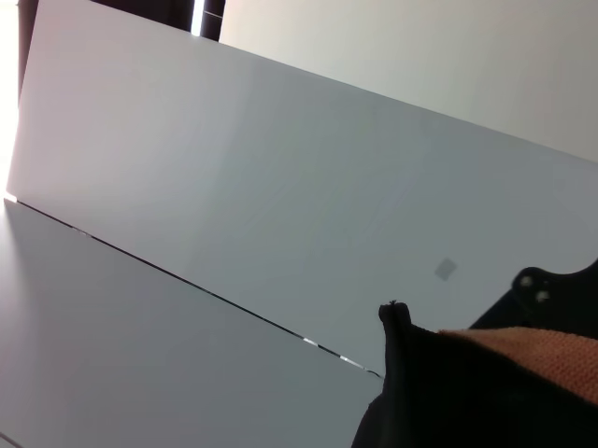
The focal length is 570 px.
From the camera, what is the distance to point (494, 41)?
2.193m

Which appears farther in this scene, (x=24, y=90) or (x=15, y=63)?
(x=15, y=63)

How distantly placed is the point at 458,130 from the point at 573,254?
0.729 feet

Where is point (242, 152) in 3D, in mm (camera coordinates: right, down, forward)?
(-80, -118, 901)

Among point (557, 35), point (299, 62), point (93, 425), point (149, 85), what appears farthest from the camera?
point (299, 62)

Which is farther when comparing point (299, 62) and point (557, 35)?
point (299, 62)

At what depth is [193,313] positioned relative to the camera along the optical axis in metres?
0.900

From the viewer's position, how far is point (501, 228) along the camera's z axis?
0.780 meters

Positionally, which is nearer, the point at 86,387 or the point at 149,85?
the point at 86,387

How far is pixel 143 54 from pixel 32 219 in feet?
1.201

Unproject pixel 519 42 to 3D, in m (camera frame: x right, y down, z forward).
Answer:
(0.850, -0.695, 2.161)

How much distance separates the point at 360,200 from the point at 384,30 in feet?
5.781

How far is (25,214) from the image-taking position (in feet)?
3.448

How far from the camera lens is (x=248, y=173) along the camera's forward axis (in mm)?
903

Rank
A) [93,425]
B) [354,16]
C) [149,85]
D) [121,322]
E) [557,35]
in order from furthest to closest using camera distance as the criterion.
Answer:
[354,16] → [557,35] → [149,85] → [121,322] → [93,425]

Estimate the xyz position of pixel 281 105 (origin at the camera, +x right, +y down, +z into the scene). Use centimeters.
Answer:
(-1.7, -18.5, 86.7)

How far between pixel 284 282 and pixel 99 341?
0.288 meters

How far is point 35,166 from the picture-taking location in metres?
1.057

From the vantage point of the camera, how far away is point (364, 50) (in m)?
2.483

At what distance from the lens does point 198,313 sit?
903mm

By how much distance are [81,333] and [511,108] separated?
1.935m

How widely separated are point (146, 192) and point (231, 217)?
0.165 metres

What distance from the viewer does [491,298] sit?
2.610 feet
